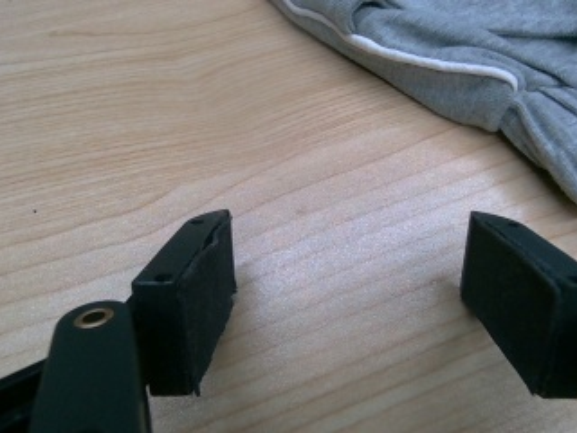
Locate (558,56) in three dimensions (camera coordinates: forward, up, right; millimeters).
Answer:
(133, 57, 96)

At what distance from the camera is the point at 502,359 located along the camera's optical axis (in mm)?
95

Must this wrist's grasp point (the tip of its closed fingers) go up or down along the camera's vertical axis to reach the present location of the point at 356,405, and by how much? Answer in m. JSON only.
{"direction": "down", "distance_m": 0.037}

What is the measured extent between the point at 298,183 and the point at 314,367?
0.182 feet

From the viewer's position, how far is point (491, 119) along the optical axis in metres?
0.122

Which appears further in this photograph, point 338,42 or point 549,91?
point 338,42

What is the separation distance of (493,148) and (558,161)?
0.022 meters

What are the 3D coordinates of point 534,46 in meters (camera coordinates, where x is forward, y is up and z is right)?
(0.141, 0.064, 0.092)

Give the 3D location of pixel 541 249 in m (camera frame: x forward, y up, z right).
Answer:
(0.071, -0.006, 0.048)

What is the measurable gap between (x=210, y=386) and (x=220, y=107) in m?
0.094

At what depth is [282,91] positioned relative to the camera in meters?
0.146

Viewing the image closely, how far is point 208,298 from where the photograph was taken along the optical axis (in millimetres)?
76

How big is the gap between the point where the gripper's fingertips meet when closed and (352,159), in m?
0.031

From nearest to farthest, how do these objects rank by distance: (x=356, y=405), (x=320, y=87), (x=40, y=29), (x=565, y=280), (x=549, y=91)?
(x=565, y=280) → (x=356, y=405) → (x=549, y=91) → (x=320, y=87) → (x=40, y=29)

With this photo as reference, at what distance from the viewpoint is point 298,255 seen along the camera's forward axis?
112 mm

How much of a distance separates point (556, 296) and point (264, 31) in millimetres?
147

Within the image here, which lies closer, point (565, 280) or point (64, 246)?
point (565, 280)

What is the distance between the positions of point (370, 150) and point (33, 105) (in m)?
0.123

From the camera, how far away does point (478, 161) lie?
12.5 centimetres

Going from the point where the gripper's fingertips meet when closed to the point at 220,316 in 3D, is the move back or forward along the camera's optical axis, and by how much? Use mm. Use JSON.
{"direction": "back", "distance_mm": 30}

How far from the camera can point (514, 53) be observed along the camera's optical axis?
12.2 centimetres

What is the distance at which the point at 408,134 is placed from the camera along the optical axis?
0.132 meters

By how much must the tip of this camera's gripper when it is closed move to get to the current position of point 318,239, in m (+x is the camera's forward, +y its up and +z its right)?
(0.002, 0.001, -0.007)

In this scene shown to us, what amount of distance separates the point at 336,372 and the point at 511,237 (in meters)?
0.052

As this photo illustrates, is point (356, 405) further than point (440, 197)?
No

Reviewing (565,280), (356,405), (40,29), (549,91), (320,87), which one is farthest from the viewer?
(40,29)

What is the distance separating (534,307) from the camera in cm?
6.7
